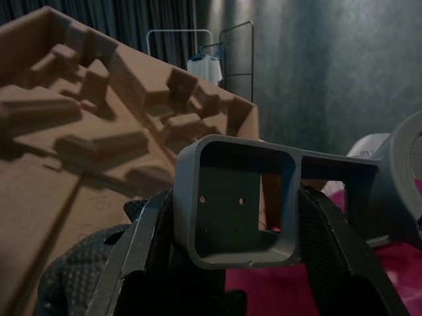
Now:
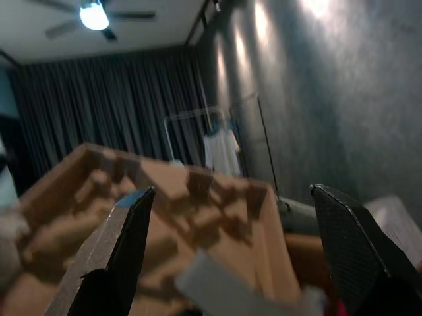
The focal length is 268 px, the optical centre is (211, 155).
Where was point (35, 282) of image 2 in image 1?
out of view
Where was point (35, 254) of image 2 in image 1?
out of view
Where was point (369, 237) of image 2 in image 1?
on the gripper
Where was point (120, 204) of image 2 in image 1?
on the gripper
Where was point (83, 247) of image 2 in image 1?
on the gripper
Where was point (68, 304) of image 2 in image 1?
on the gripper
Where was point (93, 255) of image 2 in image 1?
on the gripper
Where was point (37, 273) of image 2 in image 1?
out of view
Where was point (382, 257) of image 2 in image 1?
on the gripper
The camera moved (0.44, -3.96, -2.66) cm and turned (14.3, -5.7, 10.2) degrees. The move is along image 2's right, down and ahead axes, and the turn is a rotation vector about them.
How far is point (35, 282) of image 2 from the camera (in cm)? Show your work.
In image 1: out of view, so can't triangulate
Depth by eye ≈ 25.4 cm
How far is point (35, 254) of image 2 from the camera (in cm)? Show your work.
In image 1: out of view, so can't triangulate
Depth by eye ≈ 27.1 cm
